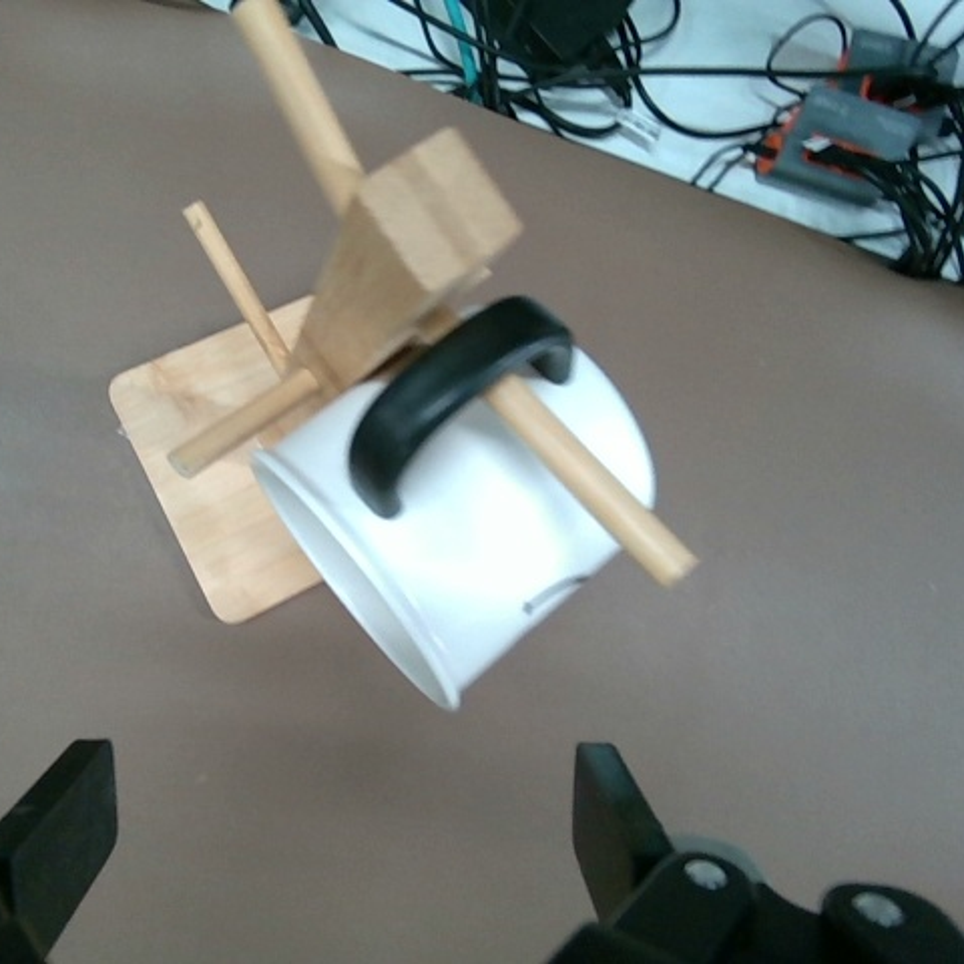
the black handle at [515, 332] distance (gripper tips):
104 mm
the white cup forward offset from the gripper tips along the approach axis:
34 mm
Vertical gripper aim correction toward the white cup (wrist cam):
up
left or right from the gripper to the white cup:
right
